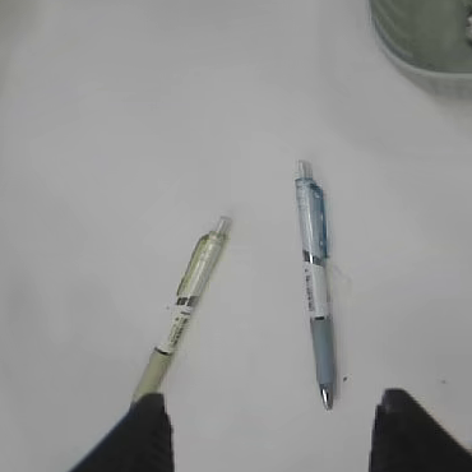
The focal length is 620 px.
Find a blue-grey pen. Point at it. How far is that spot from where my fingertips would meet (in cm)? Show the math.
Where the fingertips would meet: at (268, 409), depth ≈ 12.1 cm
Blue-grey pen: at (310, 194), depth ≈ 37.3 cm
Forward = object depth − fingertip depth = 37.3 − 12.1 = 25.2 cm
Right of the fingertips ≈ 2.3 cm
Down from the fingertips ≈ -7.5 cm
Straight-line distance = √(forward² + right² + down²) = √(25.2² + 2.3² + (-7.5)²) = 26.4 cm
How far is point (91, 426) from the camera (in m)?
0.430
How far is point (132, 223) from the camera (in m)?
0.417
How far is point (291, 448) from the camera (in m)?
0.389
